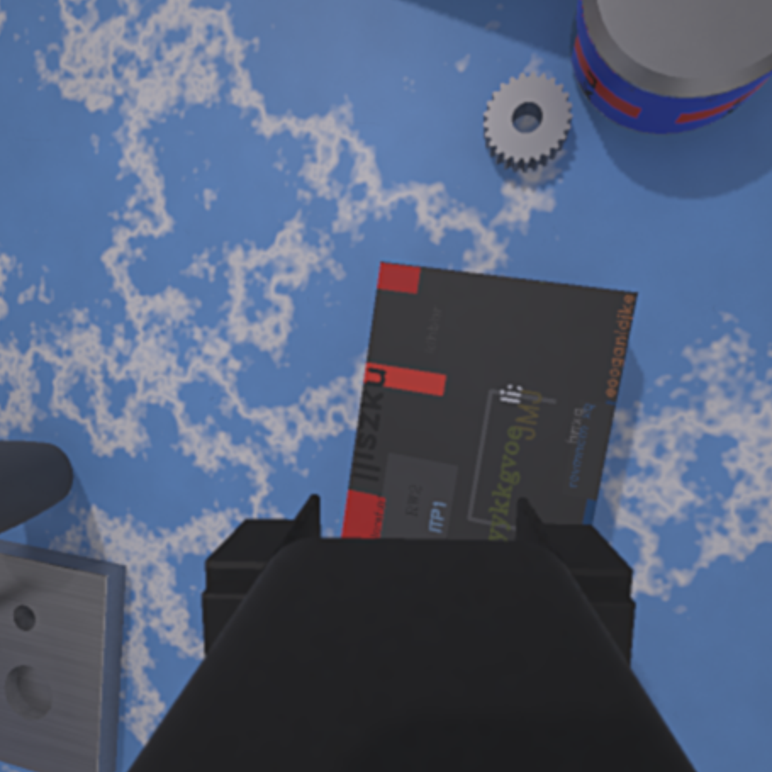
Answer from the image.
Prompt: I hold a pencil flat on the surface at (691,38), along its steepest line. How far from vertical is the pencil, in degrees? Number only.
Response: 90

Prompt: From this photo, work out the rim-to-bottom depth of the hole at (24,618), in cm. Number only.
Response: 1

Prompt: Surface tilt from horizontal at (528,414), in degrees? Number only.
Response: 0

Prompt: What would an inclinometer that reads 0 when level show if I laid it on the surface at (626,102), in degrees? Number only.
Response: 90

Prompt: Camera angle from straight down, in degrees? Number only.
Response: 14

